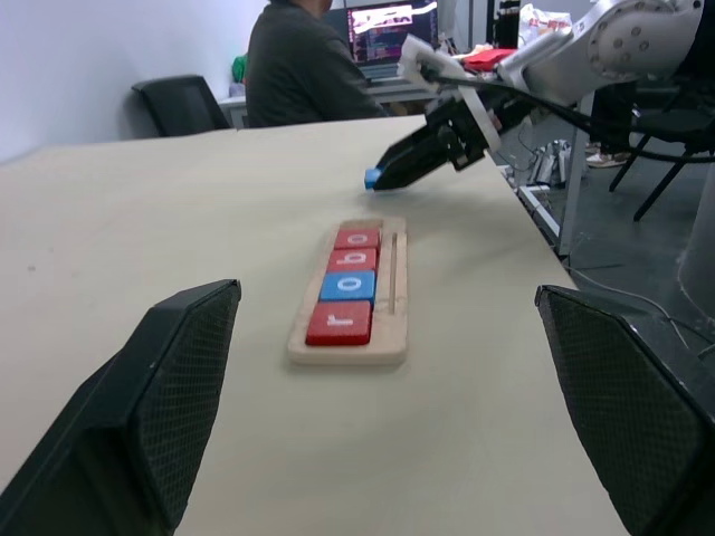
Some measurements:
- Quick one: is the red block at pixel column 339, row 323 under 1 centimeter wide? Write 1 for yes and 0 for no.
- 0
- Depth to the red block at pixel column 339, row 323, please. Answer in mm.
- Somewhere near 211 millimeters.
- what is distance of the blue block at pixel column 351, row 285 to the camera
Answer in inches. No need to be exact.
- 9 inches from the camera.
